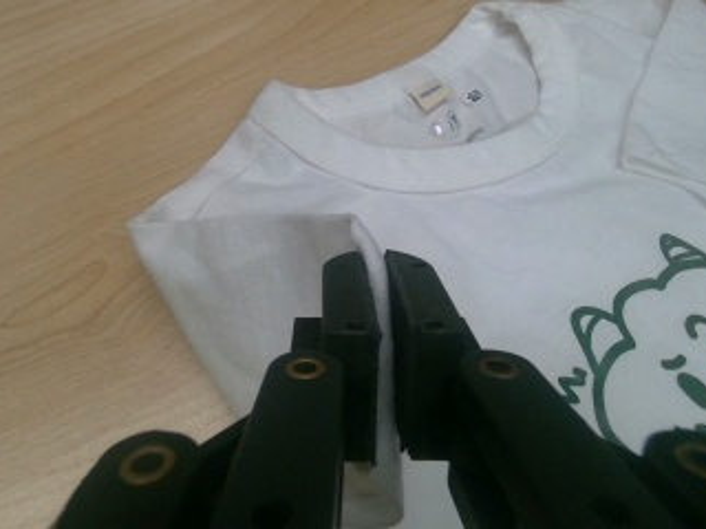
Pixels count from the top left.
Along the camera's viewing axis, point (508,309) is 17 cm out.
Point (5,289) is at a depth of 15 cm.
Seen from the camera, point (667,477) lies at a depth of 6 cm.
The Euclidean distance from point (270,448) to point (506,340) measures 13 cm.
